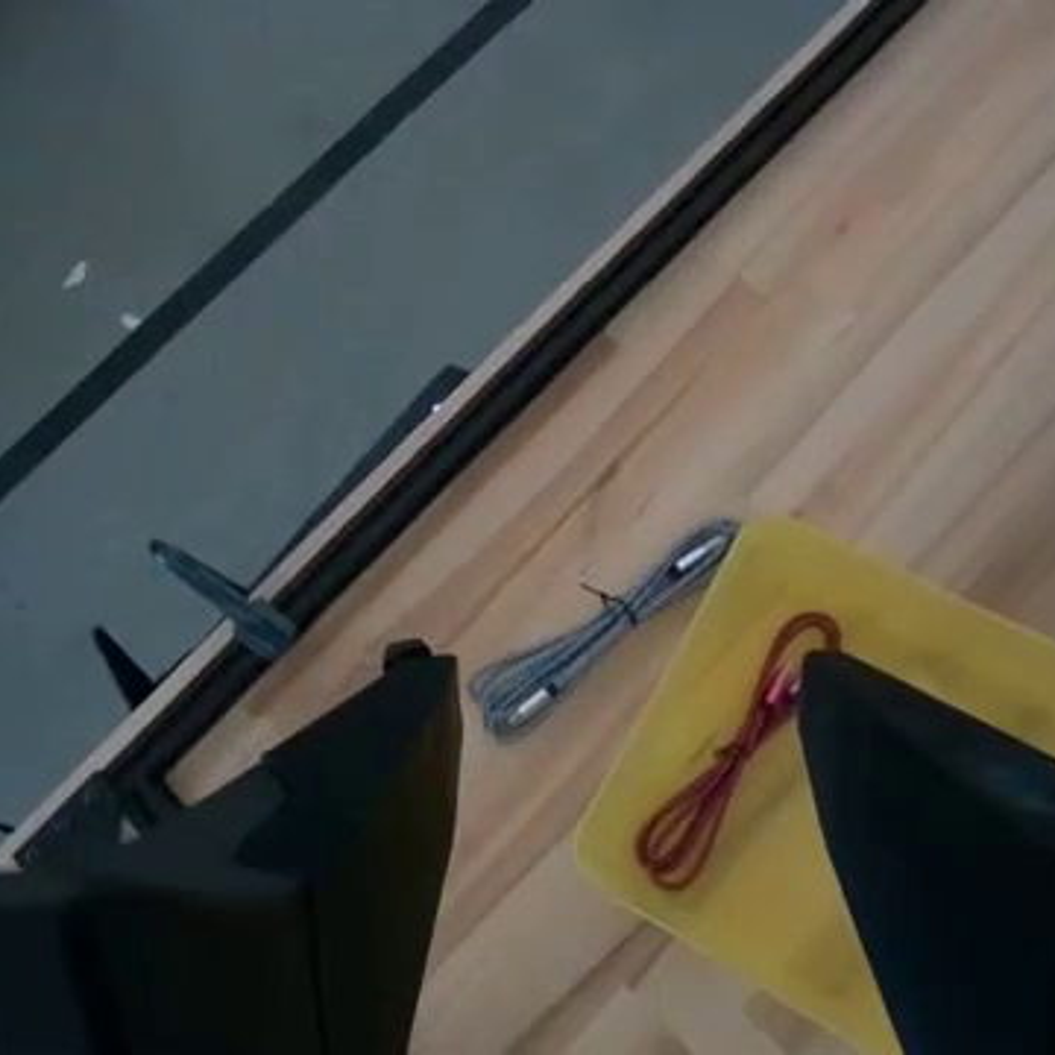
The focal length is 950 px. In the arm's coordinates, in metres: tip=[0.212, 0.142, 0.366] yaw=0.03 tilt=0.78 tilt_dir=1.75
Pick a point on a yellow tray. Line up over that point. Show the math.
Yellow tray: pixel (760, 918)
Where the gripper would land: (709, 899)
Error right in the picture ≈ 0.023 m
Error up in the picture ≈ -0.009 m
Picture right, in the arm's axes = (cos(yaw), sin(yaw)) = (cos(0.03), sin(0.03)) = (1.000, 0.030)
Picture up, in the arm's axes = (-sin(yaw), cos(yaw)) = (-0.030, 1.000)
Move = error right × picture right + error up × picture up = 0.023 × (1.000, 0.030) + (-0.009) × (-0.030, 1.000) = (0.023, -0.008) m
New position = tip + move = (0.212, 0.142) + (0.023, -0.008) = (0.235, 0.134) m
Length of the move = √(0.023² + (-0.008)²) = 0.024 m
Already lined up (within 0.02 m)? 0.024 ≥ 0.02, so no
